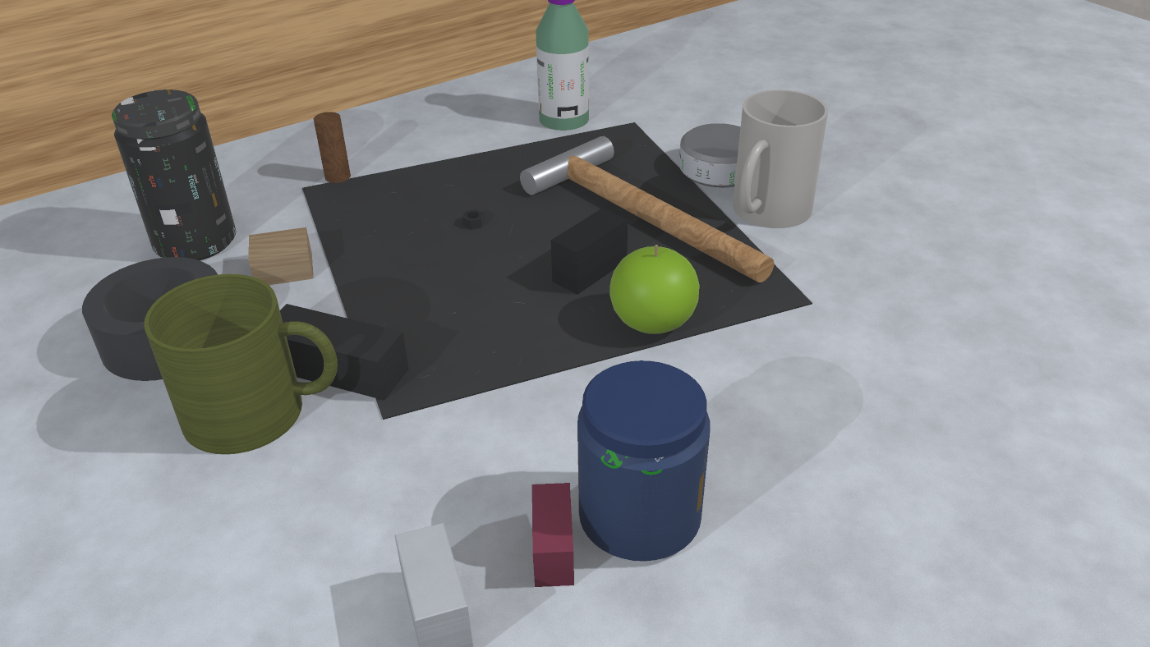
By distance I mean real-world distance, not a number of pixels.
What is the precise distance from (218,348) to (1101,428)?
0.648 meters

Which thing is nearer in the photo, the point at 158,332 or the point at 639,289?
the point at 158,332

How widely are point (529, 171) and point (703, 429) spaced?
1.541 ft

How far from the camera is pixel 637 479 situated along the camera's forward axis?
59.3 cm

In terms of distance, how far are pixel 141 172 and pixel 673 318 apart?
19.14 inches

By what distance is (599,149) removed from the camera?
1.047 m

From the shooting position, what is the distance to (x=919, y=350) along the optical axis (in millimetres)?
815

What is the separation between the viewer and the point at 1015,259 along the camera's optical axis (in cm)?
91.7

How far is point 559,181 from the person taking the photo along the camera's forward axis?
40.34 inches

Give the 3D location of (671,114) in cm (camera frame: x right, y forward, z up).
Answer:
(11.5, 116.3, 24.8)

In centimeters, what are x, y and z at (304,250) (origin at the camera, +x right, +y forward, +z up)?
(-24.7, 89.2, 6.7)

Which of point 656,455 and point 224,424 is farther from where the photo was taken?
point 224,424

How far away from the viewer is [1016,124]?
1131 millimetres

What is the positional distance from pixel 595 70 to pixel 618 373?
2.402 ft

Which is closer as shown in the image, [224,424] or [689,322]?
[224,424]

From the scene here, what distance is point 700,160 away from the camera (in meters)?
1.009

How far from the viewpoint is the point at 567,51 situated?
1.076 meters
